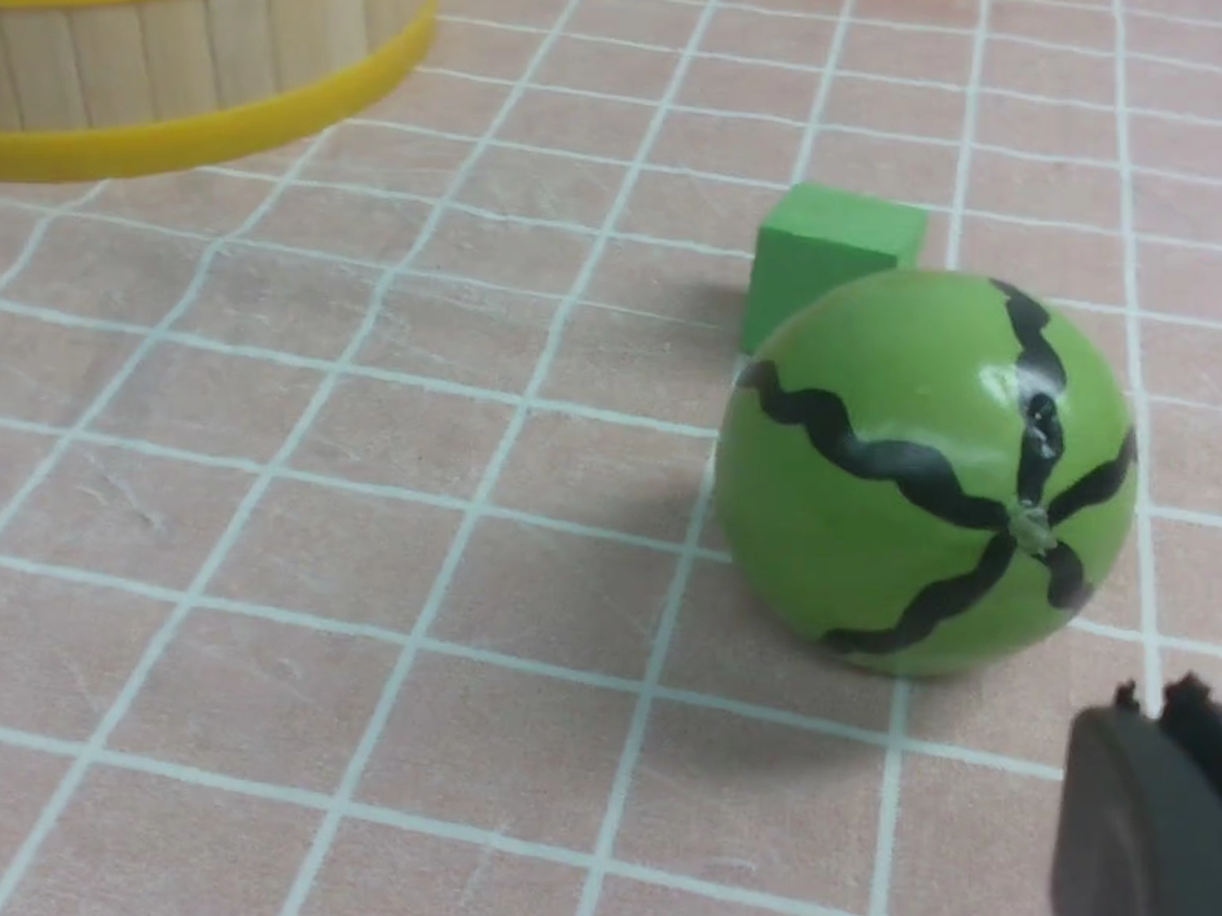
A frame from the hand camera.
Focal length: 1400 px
**What's the grasp width for the toy watermelon near 923,464 (cm)?**
about 7.5 cm

